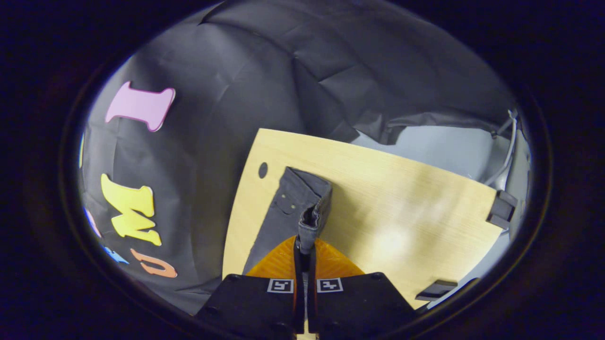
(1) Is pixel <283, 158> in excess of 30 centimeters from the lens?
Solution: Yes
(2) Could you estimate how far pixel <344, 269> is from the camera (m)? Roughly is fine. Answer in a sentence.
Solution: Pixel <344, 269> is at a depth of 0.08 meters.
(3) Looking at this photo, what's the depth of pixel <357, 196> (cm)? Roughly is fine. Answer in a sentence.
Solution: From where the picture was taken, pixel <357, 196> is about 26 centimeters away.
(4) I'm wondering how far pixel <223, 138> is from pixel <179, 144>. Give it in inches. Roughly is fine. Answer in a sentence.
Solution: Pixel <179, 144> and pixel <223, 138> sit about 7 inches from each other.
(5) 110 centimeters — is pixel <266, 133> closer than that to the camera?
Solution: Yes
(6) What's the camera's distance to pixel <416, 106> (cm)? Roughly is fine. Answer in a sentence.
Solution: Pixel <416, 106> sits 65 centimeters from the camera.
